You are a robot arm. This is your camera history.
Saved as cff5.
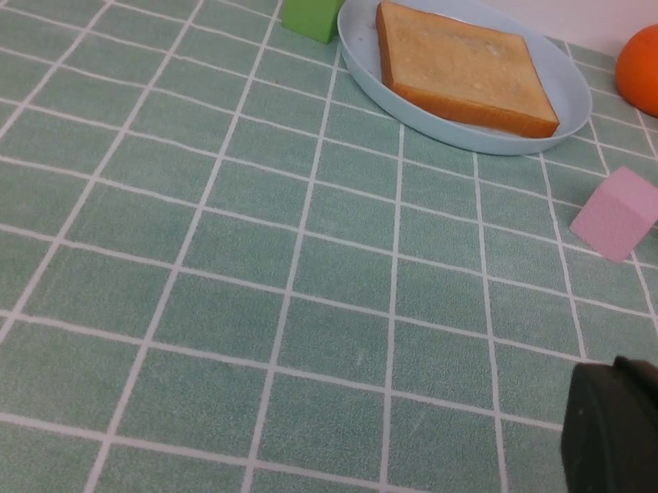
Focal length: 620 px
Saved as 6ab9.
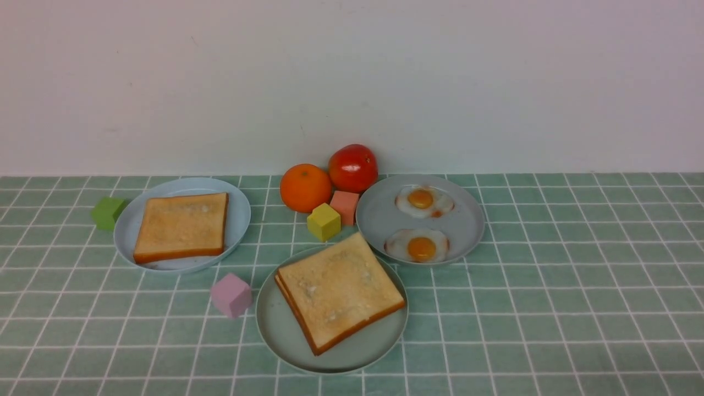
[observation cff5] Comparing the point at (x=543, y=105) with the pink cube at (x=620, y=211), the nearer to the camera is the pink cube at (x=620, y=211).
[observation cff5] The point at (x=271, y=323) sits 25.0 cm from the camera.
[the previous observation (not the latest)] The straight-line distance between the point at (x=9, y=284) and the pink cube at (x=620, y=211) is 28.4 cm.
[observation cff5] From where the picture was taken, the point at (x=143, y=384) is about 22.0 cm away.
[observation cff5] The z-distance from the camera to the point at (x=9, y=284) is 23.6 cm.
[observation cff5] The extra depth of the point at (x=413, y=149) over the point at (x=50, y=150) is 7.2 cm.
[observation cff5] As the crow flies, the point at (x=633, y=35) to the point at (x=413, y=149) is 24.0 cm.
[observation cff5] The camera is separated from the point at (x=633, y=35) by 46.8 cm.
